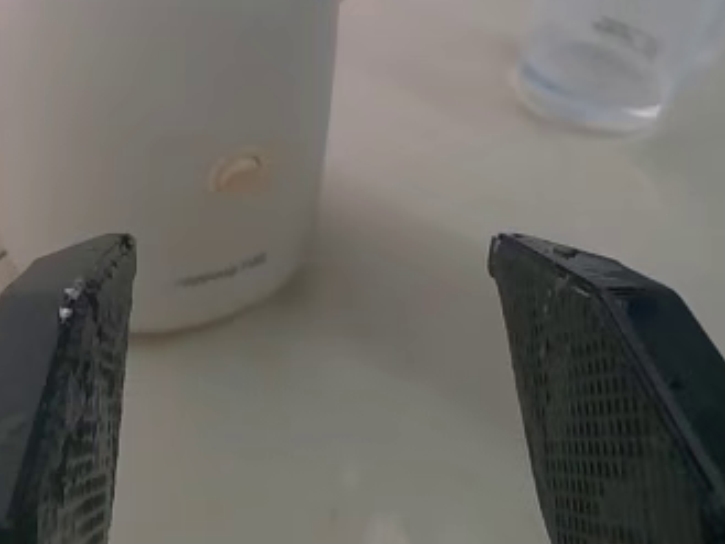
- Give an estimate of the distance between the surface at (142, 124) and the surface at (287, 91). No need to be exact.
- 5cm.
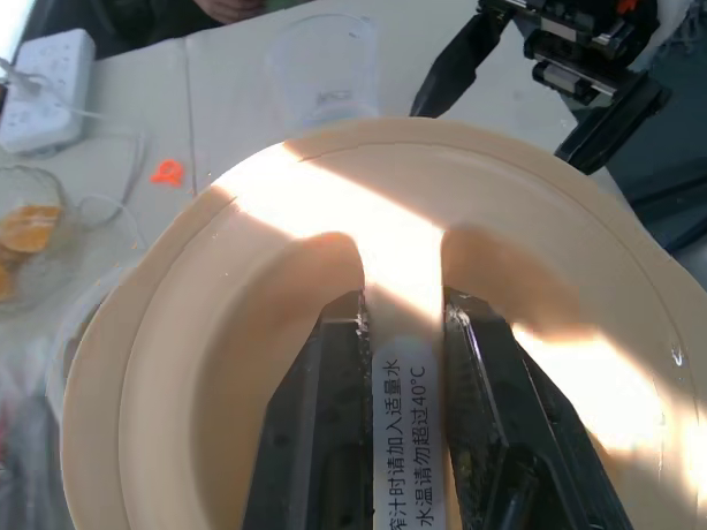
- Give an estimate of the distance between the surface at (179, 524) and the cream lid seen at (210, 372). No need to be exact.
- 3cm.
